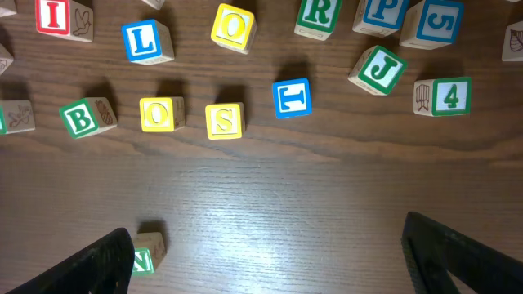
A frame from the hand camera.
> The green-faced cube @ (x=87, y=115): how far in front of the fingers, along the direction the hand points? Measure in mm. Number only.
154
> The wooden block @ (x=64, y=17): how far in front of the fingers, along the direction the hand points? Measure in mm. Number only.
173
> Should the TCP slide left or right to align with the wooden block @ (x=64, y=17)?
left
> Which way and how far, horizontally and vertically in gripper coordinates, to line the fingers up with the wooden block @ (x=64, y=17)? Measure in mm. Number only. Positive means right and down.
-165, -78
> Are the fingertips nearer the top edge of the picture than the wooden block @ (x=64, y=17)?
no
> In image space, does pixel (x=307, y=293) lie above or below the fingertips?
below
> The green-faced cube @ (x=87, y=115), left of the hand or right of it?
left
